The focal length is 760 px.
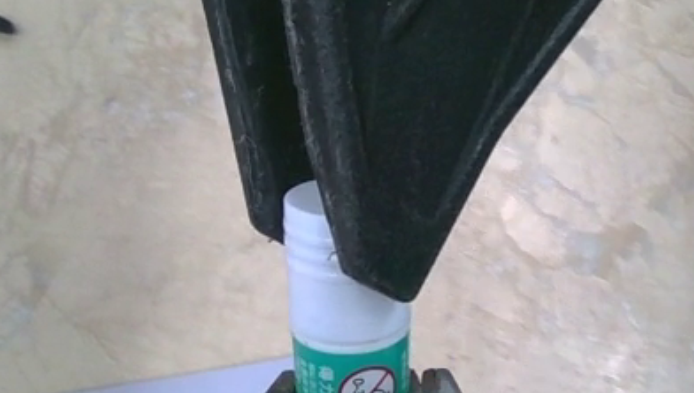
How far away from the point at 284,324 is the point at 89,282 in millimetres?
96

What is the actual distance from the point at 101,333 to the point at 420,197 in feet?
0.964

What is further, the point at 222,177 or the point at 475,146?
the point at 222,177

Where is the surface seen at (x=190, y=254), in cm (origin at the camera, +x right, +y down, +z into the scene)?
(-7.6, 2.9, 38.2)

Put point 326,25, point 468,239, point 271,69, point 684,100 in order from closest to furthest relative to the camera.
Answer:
point 326,25 < point 271,69 < point 468,239 < point 684,100

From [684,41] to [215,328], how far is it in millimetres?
314

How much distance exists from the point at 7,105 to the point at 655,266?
1.142ft

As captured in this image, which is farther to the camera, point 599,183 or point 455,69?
point 599,183

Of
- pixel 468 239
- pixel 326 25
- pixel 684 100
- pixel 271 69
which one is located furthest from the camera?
pixel 684 100

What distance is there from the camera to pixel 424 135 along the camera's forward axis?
0.104m

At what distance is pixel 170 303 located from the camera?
0.371 meters

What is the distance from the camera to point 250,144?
12.0 cm

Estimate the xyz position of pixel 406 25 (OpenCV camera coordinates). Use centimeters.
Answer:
(0.8, -2.2, 9.9)

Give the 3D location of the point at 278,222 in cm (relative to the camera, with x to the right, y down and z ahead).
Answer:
(-1.1, 0.4, 12.4)

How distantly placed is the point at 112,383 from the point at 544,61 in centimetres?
29.9

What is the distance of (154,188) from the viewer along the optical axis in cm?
39.7

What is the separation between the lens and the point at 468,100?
0.351 ft

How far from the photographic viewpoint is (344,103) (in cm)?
9.7

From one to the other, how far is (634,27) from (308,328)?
1.284 feet

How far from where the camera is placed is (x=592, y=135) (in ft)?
1.355

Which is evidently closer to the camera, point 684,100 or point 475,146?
point 475,146

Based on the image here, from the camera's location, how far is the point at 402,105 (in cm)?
10.2

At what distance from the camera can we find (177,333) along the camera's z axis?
0.364 meters
